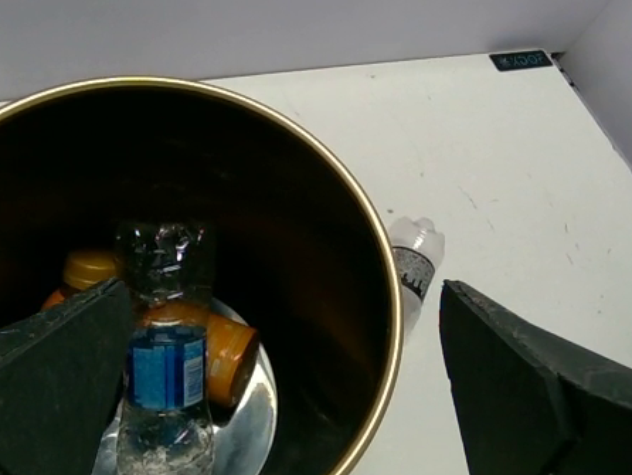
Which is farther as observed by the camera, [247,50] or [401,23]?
[401,23]

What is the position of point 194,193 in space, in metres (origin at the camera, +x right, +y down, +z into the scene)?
(-0.075, -0.027, 0.343)

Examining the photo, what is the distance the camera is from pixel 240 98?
0.935 ft

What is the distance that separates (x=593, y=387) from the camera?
77mm

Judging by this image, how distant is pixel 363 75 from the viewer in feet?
2.37

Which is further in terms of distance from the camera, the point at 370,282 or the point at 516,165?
the point at 516,165

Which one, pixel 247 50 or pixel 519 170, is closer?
pixel 247 50

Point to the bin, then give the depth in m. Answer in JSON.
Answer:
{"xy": [370, 238], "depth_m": 0.273}

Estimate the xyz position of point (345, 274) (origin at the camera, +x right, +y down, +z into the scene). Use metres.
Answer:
(0.016, 0.020, 0.309)

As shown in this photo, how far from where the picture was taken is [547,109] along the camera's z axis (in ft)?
2.59

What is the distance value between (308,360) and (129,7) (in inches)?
14.73

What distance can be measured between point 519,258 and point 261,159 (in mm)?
435

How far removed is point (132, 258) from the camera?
0.34m

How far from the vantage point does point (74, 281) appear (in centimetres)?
35.1

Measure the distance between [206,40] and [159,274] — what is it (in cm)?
34.8

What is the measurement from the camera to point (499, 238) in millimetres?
653

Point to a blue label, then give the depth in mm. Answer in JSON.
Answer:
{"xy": [167, 369], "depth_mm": 353}

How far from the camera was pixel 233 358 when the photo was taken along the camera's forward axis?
1.308ft
